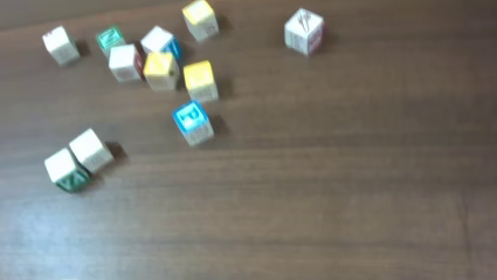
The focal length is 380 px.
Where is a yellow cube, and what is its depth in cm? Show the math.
Location: (199, 72)
Edges: (195, 63), (205, 100)
Apparent size = √((205 − 195)² + (100 − 63)²) = 38 px
True size ≈ 4.1 cm
Depth = focal length × true size ÷ apparent size = 380 × 4.1 ÷ 38 = 41.0 cm
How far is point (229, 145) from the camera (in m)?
0.401
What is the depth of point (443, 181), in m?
0.338
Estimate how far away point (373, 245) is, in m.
0.330
